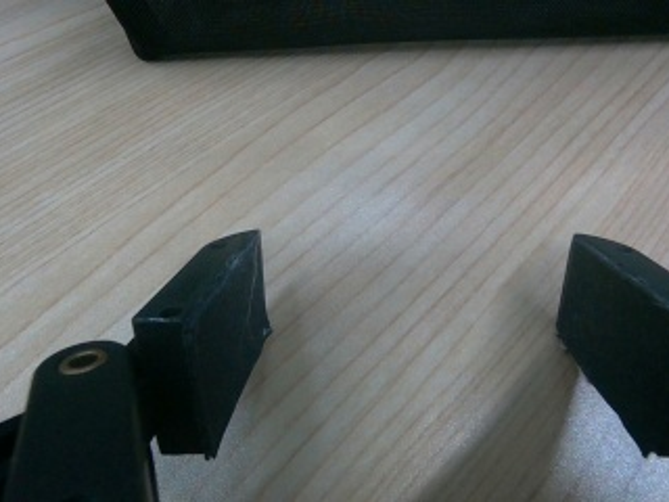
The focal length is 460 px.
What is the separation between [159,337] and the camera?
0.210 ft

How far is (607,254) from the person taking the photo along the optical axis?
7.6 centimetres

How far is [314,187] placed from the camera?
0.12 meters

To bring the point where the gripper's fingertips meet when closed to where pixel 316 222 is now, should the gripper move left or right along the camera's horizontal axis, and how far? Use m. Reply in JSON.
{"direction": "left", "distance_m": 0.024}

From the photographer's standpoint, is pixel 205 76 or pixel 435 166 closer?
pixel 435 166

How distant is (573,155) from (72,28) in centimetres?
16.8

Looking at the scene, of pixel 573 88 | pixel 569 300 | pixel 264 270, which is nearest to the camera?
pixel 569 300

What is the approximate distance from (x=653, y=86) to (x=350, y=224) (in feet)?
0.35

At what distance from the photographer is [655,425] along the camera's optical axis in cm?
6.0

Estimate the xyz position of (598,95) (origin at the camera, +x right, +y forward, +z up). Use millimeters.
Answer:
(81, 132, 48)

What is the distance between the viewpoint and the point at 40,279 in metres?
0.12

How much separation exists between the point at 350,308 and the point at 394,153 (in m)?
0.05

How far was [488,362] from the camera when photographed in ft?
0.32

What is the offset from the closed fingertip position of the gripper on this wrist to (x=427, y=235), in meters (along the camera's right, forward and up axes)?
(0.005, 0.001, 0.012)

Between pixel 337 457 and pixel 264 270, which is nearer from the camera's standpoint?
pixel 337 457

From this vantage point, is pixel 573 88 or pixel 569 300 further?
pixel 573 88

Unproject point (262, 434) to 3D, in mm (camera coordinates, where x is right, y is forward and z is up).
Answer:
(-15, 94, -38)

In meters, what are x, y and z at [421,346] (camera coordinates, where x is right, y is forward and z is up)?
(0.020, 0.100, -0.021)

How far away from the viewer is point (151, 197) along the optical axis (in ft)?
0.41

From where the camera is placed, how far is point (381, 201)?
11.9 cm

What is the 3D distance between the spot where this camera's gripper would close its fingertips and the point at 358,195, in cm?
2.7

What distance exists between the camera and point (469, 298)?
0.10 m

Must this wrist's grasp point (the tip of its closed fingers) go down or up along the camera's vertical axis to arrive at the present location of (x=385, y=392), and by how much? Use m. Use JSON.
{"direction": "down", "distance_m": 0.023}

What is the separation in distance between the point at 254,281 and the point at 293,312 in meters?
0.02

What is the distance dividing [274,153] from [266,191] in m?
0.01

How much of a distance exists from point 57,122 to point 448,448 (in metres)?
0.14

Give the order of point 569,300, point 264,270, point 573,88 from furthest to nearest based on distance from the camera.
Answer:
point 573,88 → point 264,270 → point 569,300
